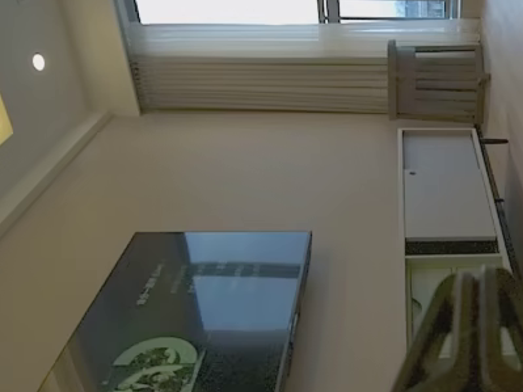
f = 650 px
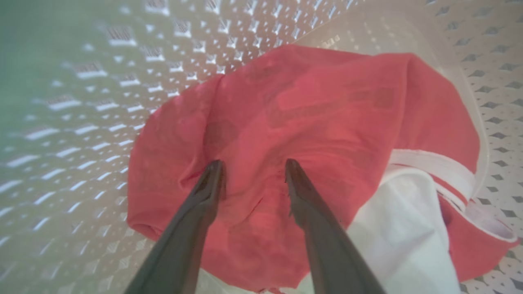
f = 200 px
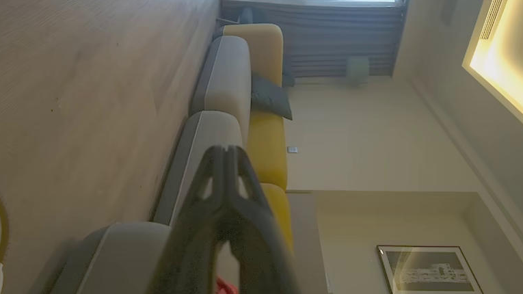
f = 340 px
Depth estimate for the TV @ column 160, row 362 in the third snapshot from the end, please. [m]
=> Roughly 2.39 metres
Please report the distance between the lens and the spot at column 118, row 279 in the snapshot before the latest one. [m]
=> Roughly 0.13 metres
